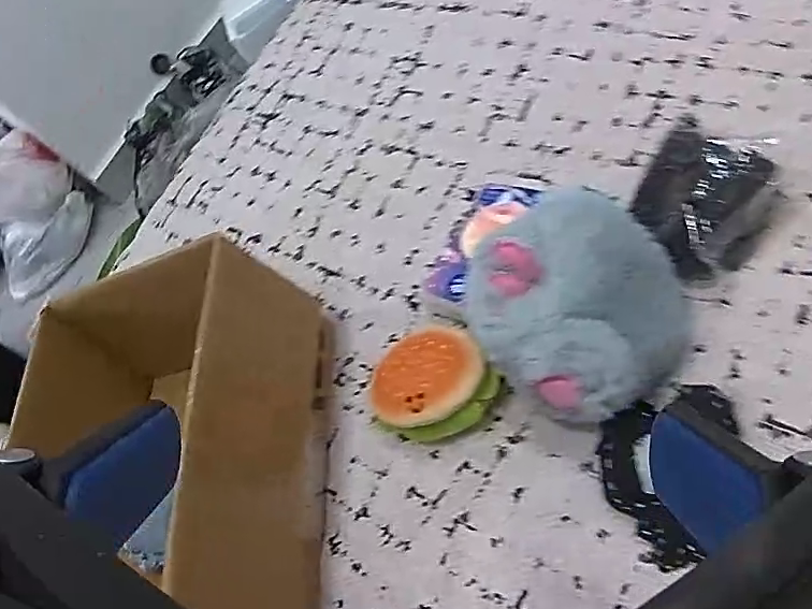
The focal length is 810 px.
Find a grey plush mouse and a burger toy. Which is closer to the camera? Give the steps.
Grey plush mouse: at (576, 306), depth ≈ 28.7 cm
Burger toy: at (425, 381), depth ≈ 34.9 cm
Compare the depths: 28.7 < 34.9
Answer: grey plush mouse
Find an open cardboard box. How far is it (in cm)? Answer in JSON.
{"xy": [249, 371], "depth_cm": 35.3}
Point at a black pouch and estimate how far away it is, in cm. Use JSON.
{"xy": [705, 199], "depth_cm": 31.9}
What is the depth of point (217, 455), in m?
0.316
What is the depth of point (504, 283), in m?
0.322
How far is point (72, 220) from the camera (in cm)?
144.1
